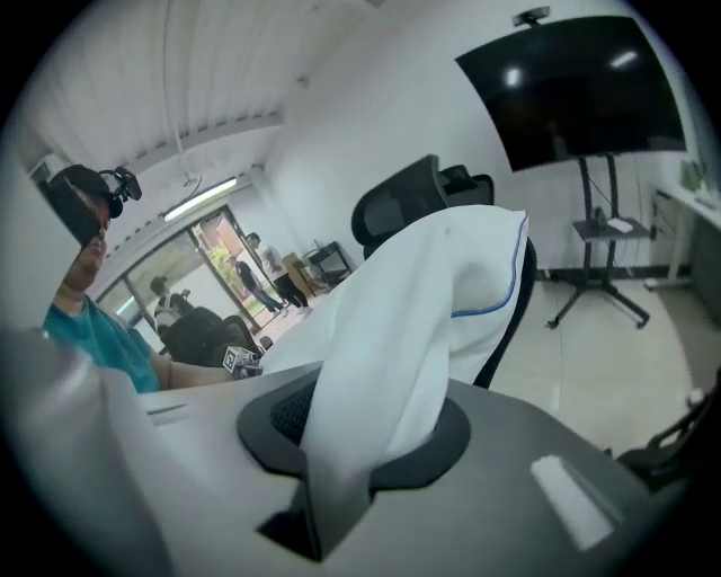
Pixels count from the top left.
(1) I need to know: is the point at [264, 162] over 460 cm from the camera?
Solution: no
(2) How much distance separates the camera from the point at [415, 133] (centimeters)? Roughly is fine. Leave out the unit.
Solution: 108
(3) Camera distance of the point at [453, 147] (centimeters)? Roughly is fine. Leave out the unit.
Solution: 98
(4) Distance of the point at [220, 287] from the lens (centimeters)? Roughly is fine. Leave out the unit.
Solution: 283
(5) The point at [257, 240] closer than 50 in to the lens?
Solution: no
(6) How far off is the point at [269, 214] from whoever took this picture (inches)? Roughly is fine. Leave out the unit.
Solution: 123
